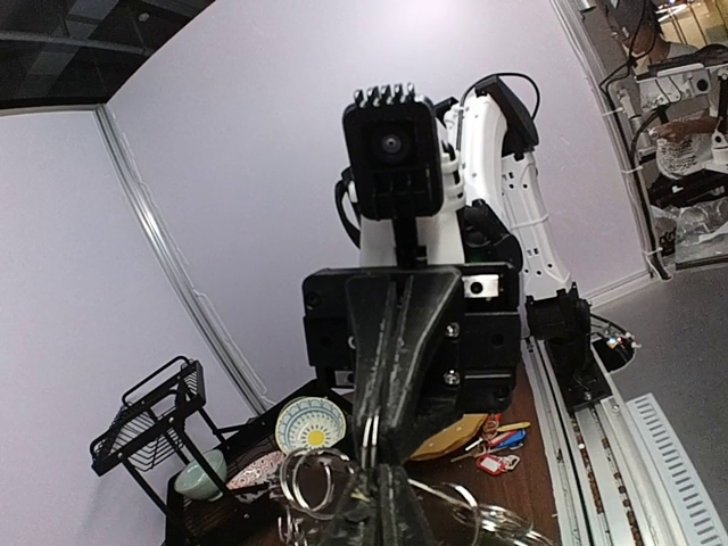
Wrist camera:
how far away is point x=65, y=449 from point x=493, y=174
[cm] Looks like 78 centimetres.
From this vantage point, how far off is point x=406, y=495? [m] About 0.08 metres from the camera.
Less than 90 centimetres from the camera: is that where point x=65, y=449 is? yes
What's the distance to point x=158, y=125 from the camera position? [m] Roughly 0.77 metres from the viewpoint.
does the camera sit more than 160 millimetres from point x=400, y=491 no
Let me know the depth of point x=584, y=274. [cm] 69 centimetres or so.
